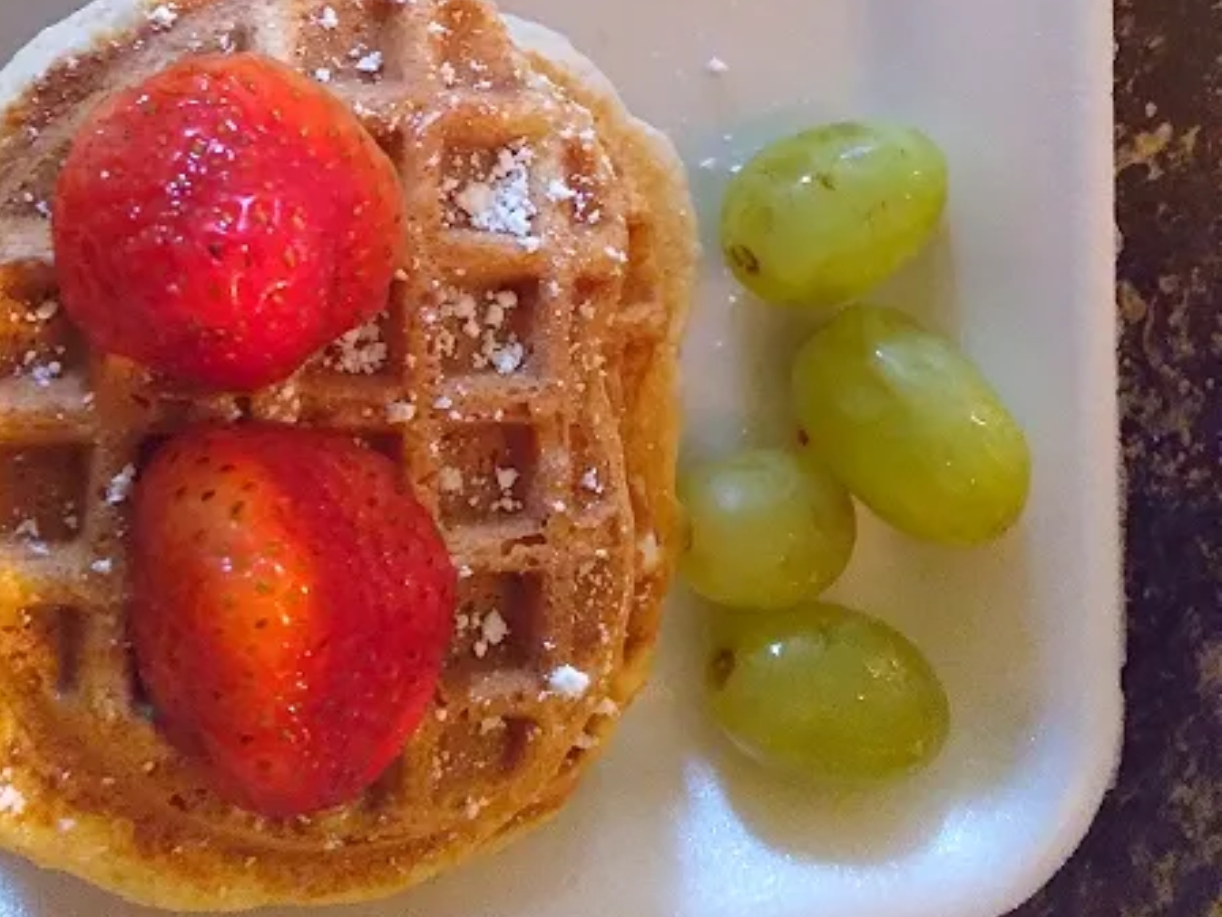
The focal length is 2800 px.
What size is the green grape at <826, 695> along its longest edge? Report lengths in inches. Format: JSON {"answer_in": 1.1}
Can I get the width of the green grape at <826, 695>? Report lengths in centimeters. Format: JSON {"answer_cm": 2.0}
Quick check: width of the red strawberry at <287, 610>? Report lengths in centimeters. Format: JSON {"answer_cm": 3.8}
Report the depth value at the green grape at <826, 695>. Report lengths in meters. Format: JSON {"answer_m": 0.318}
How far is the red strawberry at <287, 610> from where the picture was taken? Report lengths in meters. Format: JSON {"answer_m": 0.267}
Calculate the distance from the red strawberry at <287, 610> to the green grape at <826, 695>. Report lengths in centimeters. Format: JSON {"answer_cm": 7.9}
